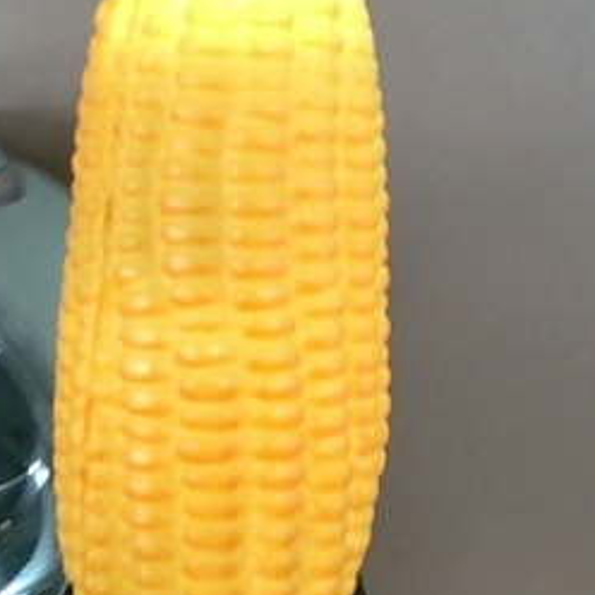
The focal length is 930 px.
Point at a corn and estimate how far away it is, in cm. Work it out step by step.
Position in the image: (224, 281)
Edge pixels: (68, 266), (385, 266)
Size in pixels = 385 − 68 = 317 px
Actual size ≈ 4.6 cm
Depth = focal length × actual size / size in pixels = 930 × 4.6 / 317 = 13.5 cm
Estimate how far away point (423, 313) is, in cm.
40.7
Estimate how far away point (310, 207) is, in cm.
12.8
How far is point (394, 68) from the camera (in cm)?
38.6
